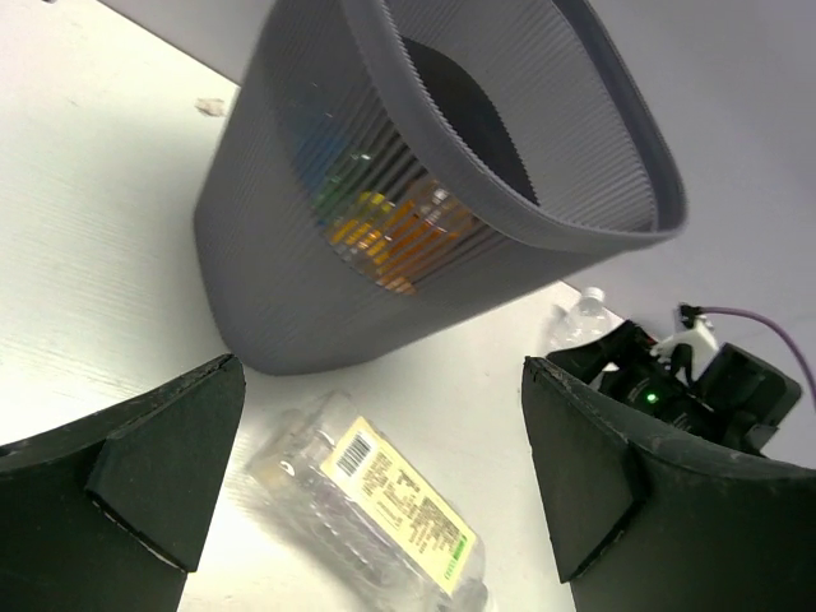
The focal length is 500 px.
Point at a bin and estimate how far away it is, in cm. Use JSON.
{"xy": [426, 160], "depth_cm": 19.9}
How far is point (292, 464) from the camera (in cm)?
34.0
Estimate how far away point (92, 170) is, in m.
0.406
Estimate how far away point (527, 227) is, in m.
0.214
